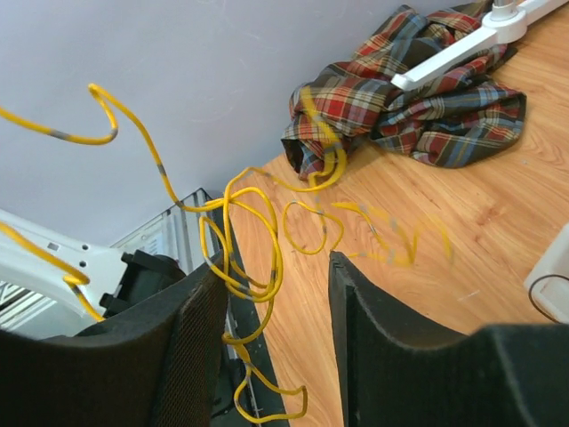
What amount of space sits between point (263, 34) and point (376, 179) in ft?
0.94

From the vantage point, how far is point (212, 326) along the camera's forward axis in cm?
11.9

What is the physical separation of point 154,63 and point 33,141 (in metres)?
0.22

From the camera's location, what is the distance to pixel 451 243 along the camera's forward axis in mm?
404

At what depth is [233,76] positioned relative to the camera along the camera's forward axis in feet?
2.00

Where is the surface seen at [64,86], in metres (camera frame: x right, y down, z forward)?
(-0.316, -0.182, 0.554)

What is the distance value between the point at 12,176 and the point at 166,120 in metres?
0.26

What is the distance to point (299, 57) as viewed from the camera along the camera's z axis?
24.41 inches

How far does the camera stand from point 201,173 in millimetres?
699

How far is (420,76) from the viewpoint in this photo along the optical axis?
0.53 m

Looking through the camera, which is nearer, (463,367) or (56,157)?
(463,367)

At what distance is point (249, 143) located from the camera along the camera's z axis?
688 millimetres

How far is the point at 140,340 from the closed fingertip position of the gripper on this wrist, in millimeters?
86

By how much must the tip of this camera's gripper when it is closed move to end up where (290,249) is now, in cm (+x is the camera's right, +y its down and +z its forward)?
(0.9, 3.0, 36.4)

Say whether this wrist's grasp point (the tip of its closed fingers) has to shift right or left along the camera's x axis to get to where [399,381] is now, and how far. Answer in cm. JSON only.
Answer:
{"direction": "right", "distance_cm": 1.8}

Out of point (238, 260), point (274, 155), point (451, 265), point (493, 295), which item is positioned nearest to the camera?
point (493, 295)

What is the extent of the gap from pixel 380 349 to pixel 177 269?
376mm

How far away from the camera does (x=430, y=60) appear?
1.760 feet

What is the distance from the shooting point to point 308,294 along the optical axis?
45.3cm

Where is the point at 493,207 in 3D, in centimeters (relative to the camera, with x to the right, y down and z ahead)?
(22.7, -0.6, 40.5)

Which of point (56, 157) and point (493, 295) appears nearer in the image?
point (493, 295)

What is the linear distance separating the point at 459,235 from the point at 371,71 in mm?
272

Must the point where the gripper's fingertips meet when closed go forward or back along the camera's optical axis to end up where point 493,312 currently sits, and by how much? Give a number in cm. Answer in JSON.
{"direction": "forward", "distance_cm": 19.1}

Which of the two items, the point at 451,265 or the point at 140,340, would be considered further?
the point at 451,265

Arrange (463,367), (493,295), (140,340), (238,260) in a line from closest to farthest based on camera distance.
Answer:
(463,367), (140,340), (493,295), (238,260)

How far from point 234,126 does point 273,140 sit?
0.08 metres

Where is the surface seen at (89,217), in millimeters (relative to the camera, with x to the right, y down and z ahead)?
(-348, 7, 690)
